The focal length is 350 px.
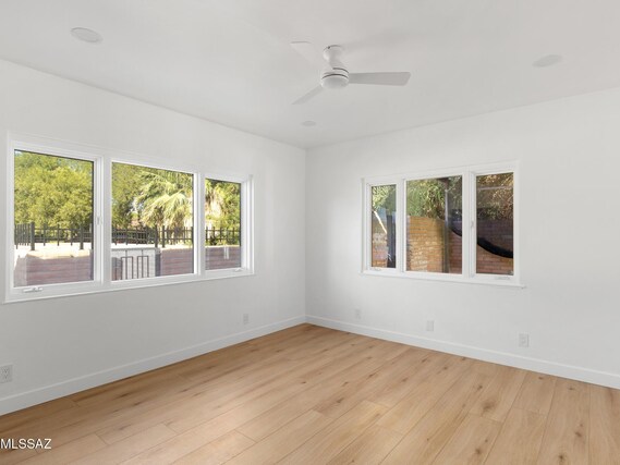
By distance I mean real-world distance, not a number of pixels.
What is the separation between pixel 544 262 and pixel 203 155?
3.87 meters

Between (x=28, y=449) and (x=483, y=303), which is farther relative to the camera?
(x=483, y=303)

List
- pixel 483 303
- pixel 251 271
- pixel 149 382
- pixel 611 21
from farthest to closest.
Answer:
pixel 251 271 > pixel 483 303 > pixel 149 382 > pixel 611 21

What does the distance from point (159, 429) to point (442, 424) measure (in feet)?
6.78

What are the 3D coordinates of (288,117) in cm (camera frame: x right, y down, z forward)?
(-25, -132, 400)

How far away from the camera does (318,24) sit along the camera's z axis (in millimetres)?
2218

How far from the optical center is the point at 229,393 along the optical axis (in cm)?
307

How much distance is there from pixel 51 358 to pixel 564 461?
3835mm

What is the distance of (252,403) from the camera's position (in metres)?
2.90

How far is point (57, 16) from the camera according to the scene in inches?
84.7

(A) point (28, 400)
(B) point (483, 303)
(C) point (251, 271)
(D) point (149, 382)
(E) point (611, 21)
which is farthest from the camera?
(C) point (251, 271)

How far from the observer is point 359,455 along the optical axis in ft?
7.28

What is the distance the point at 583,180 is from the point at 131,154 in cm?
440

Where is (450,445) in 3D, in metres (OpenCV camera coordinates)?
(0.93, 1.42, 2.34)

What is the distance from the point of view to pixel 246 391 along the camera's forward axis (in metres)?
3.11

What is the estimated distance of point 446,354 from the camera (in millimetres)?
4074

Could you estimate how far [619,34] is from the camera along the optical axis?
235 cm

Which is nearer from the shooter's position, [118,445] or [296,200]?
[118,445]

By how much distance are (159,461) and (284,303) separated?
310 centimetres

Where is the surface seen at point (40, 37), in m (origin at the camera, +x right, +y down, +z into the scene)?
(-1.85, -1.34, 2.38)

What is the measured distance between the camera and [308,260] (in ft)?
18.0

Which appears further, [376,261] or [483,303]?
[376,261]

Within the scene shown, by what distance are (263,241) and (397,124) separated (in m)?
2.32
